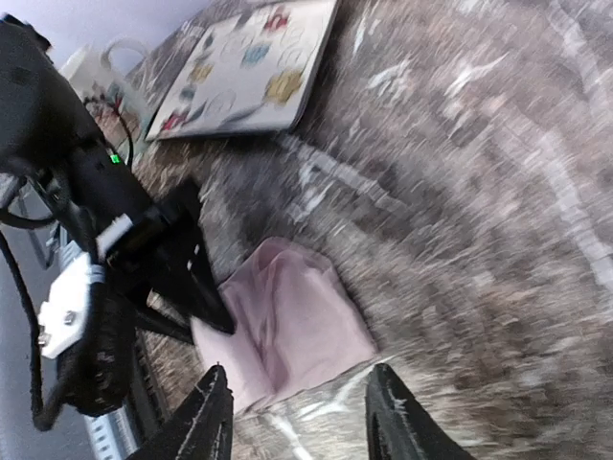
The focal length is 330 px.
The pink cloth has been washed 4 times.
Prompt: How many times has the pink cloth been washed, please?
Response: The pink cloth has been washed 4 times.

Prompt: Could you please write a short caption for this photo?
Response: A black robotic gripper reaches toward a pink cloth on a patterned brown and grey surface.

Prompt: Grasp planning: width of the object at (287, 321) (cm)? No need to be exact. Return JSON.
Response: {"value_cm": 11}

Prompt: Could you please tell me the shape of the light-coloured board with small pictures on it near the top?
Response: Rectangular with rounded corners

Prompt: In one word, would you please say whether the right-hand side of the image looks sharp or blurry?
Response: Blurry

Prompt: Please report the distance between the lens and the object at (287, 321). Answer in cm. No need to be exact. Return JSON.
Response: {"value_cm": 22}

